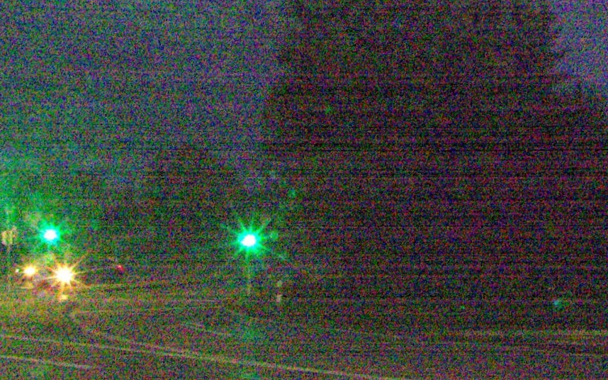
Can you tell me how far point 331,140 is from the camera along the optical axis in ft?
90.9

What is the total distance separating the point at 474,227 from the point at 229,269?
36766mm

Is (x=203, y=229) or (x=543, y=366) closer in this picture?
(x=543, y=366)

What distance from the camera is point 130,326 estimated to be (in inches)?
704

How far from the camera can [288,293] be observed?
28.4m

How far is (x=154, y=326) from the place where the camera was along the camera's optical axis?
18.0 metres

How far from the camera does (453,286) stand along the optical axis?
803 inches

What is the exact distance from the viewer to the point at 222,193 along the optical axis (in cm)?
7251

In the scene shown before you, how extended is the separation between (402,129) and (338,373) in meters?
13.7

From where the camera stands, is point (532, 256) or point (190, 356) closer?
point (190, 356)

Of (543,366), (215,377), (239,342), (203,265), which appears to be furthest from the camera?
(203,265)

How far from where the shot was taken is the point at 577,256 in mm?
17596

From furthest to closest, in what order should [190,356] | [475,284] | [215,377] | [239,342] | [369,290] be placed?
[369,290] → [475,284] → [239,342] → [190,356] → [215,377]

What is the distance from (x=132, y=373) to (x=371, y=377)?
3481 millimetres

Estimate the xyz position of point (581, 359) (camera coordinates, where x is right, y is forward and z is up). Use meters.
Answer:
(4.74, 11.24, -2.77)

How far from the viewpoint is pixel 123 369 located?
34.6 feet

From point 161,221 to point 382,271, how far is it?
44.4m

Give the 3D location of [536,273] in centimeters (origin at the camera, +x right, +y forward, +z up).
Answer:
(649, 1871, -220)

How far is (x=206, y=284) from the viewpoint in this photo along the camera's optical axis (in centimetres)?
4074

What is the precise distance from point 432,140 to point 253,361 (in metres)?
13.2

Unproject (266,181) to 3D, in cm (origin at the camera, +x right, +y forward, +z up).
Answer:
(-132, 2593, 29)

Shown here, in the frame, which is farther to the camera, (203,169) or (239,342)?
(203,169)

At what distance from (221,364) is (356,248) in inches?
595
